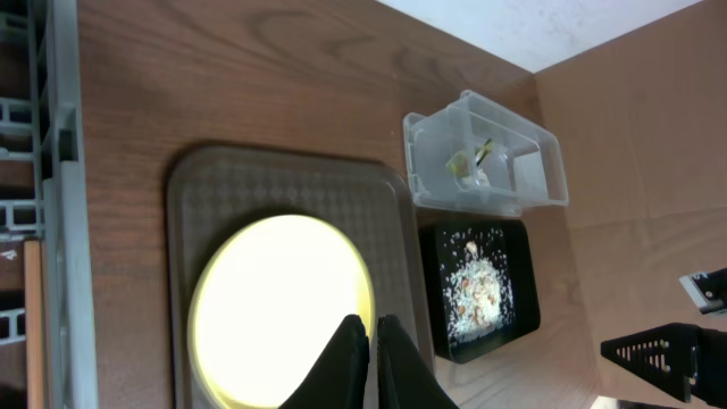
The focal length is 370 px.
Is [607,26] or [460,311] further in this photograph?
[607,26]

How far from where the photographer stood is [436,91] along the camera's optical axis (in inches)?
24.35

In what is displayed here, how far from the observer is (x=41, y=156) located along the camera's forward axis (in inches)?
9.40

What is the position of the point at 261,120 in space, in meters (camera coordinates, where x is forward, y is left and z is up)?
(0.379, 0.108, 0.086)

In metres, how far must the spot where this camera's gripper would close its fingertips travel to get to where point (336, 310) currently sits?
0.301

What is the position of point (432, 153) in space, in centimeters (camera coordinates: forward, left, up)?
(55.5, -9.8, 7.7)

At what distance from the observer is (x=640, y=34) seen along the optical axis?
0.786 meters

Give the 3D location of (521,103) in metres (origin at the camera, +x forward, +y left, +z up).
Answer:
(0.862, -0.364, 0.237)

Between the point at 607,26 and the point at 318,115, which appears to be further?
the point at 607,26

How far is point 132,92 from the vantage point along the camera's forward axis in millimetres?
301

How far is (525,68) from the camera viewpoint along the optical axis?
909mm

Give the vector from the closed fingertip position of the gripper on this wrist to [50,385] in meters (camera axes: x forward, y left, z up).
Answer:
(0.131, 0.195, -0.078)

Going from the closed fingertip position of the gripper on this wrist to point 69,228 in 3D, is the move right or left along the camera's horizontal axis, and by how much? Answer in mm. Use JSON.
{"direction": "left", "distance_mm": 144}

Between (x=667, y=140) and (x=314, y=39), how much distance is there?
76.4 centimetres

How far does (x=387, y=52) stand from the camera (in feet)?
1.796

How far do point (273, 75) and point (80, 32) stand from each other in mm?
168

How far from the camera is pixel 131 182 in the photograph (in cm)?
28.7

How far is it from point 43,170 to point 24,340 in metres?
0.107

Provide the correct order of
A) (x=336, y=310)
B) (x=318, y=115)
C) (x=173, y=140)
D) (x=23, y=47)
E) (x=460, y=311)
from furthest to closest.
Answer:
(x=460, y=311)
(x=318, y=115)
(x=336, y=310)
(x=173, y=140)
(x=23, y=47)

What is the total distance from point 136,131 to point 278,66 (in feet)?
0.556

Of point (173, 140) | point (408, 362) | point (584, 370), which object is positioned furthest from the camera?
point (584, 370)

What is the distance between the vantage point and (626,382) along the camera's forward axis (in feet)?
2.757

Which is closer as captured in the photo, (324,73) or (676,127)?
(324,73)

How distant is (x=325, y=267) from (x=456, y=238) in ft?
0.844

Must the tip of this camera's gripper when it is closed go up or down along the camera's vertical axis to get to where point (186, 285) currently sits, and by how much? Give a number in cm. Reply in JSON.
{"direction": "down", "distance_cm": 3.2}

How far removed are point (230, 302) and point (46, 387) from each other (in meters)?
0.123

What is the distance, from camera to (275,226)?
352 millimetres
